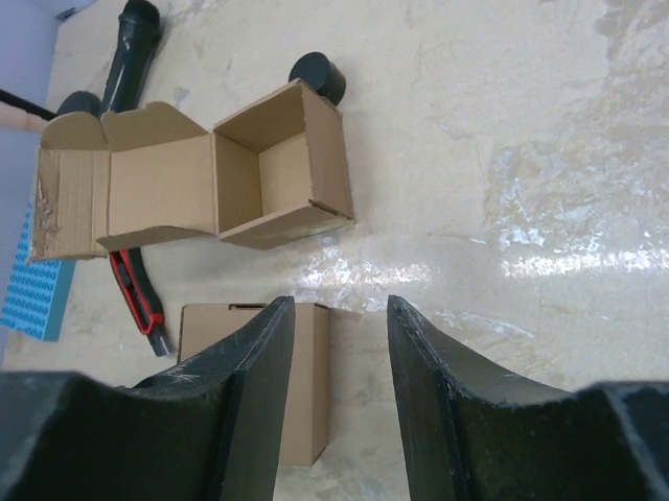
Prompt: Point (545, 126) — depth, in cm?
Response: 29.4 centimeters or so.

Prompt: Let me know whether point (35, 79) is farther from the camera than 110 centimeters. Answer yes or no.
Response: no

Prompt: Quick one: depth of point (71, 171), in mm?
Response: The depth is 371 millimeters.

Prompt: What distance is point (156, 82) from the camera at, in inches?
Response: About 21.4 inches.

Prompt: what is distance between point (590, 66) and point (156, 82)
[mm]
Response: Roughly 505 millimeters in a straight line.

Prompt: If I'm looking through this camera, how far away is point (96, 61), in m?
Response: It's 0.636 meters away.

